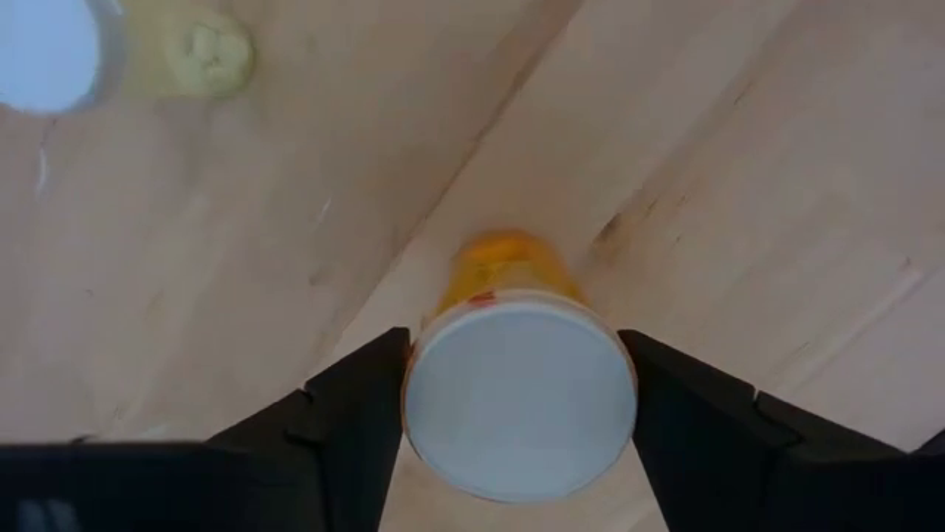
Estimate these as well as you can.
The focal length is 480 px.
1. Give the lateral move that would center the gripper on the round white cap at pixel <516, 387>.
left: 0.1 in
